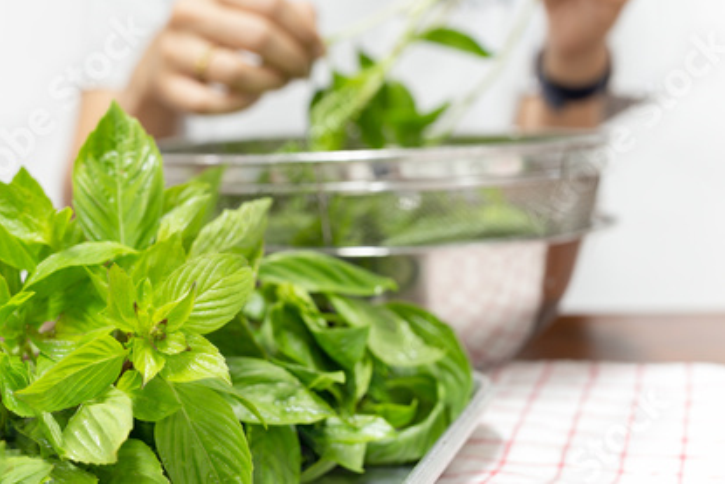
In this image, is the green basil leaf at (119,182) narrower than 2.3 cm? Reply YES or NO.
NO

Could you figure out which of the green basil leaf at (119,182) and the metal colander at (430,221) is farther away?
the metal colander

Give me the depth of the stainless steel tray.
56.4 cm

